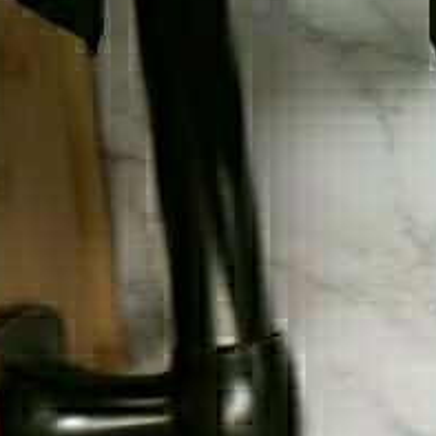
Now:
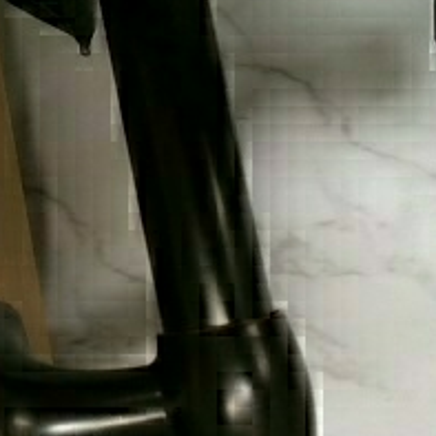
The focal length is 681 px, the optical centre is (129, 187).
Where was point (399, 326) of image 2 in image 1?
out of view
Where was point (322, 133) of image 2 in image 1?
out of view
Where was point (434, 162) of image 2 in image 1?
out of view
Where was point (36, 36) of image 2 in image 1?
hidden
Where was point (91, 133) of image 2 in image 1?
hidden
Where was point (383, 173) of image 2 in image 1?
out of view
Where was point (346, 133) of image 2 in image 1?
out of view
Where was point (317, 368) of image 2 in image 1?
out of view
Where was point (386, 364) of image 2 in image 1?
out of view
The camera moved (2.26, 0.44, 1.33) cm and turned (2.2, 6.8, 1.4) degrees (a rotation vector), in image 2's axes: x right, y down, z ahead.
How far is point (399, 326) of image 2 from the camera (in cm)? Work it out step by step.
Match in image 1: out of view, so can't triangulate
Depth ~ 20.6 cm
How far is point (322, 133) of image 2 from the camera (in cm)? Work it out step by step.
Match in image 1: out of view, so can't triangulate
Depth ~ 21.4 cm
